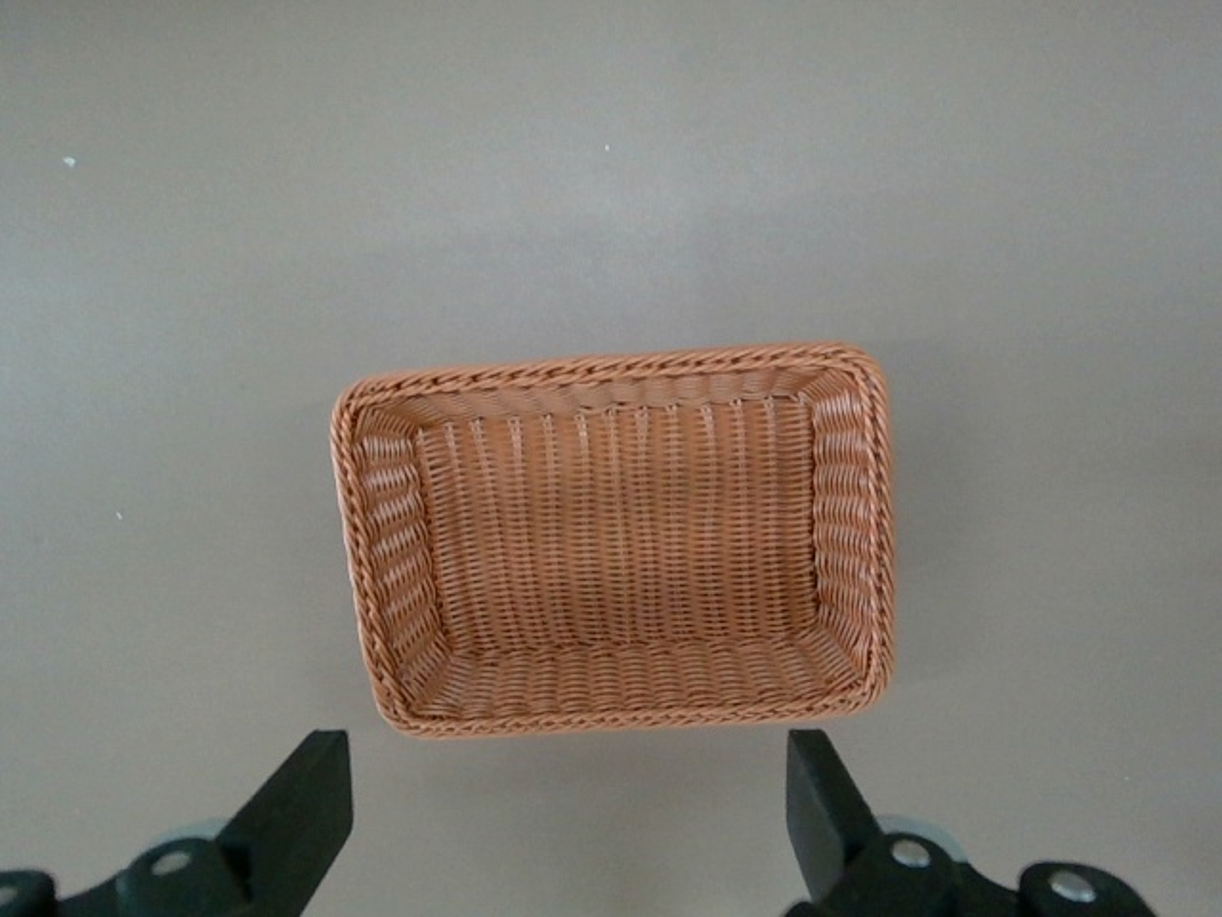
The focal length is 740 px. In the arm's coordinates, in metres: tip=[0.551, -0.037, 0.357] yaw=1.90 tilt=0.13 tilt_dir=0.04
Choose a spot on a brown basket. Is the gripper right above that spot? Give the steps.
Brown basket: pixel (600, 543)
Where the gripper would land: (620, 450)
Error right in the picture ≈ -0.015 m
Error up in the picture ≈ -0.066 m
Picture right, in the arm's axes = (cos(yaw), sin(yaw)) = (cos(1.90), sin(1.90)) = (-0.323, 0.946)
Picture up, in the arm's axes = (-sin(yaw), cos(yaw)) = (-0.946, -0.323)
Move = error right * picture right + error up * picture up = -0.015 * (-0.323, 0.946) + (-0.066) * (-0.946, -0.323) = (0.067, 0.007) m
Goal = tip + move = (0.551, -0.037) + (0.067, 0.007) = (0.618, -0.030) m
Distance to move = sqrt(0.067^2 + 0.007^2) = 0.067 m
Lined up (within 0.02 m)? 0.067 >= 0.02, so no
